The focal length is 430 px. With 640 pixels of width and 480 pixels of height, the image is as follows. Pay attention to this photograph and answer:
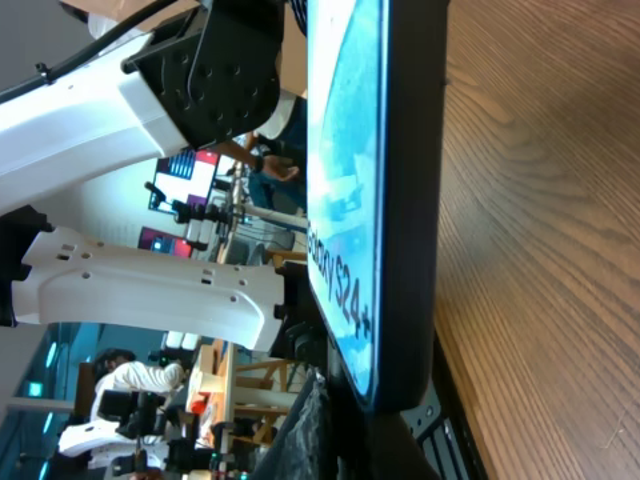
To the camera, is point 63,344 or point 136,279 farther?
point 63,344

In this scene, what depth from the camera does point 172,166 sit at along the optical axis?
2.532m

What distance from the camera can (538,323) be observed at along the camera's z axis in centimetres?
31.9

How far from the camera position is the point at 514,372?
33.0cm

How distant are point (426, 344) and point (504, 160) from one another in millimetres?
398

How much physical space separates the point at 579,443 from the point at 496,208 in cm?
20.9

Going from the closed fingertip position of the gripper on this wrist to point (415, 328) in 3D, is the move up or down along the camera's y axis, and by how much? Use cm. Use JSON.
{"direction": "up", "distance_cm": 2.4}

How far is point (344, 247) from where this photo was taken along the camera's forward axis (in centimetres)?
7.0

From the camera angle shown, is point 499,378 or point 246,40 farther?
point 499,378

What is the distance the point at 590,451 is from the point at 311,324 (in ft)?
0.729

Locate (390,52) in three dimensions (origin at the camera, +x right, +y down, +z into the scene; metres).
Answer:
(0.008, -0.020, 0.046)

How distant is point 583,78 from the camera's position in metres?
0.334

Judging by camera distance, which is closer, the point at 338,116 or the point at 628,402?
the point at 338,116

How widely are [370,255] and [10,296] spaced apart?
0.352 m

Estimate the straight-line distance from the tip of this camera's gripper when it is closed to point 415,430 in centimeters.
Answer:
34.4

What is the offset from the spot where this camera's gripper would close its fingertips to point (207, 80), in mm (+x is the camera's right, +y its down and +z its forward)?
(-65, -116, 132)

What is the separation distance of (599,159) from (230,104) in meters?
0.263

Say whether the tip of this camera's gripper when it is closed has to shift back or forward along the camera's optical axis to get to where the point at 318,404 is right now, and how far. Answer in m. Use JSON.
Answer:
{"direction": "back", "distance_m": 0.019}

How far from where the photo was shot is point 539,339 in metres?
0.314

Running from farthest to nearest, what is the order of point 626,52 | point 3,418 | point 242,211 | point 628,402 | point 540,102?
point 3,418 → point 242,211 → point 540,102 → point 626,52 → point 628,402

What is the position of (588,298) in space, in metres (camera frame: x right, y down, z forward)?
(0.186, 0.040, 0.283)

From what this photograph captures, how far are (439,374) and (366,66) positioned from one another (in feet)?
1.345

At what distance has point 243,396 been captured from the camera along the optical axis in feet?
6.216

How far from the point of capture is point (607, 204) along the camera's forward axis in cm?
28.7

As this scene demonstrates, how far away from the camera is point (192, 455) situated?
135.0 centimetres

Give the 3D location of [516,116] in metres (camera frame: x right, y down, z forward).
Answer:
(0.191, -0.120, 0.402)

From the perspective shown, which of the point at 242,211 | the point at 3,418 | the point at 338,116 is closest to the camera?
the point at 338,116
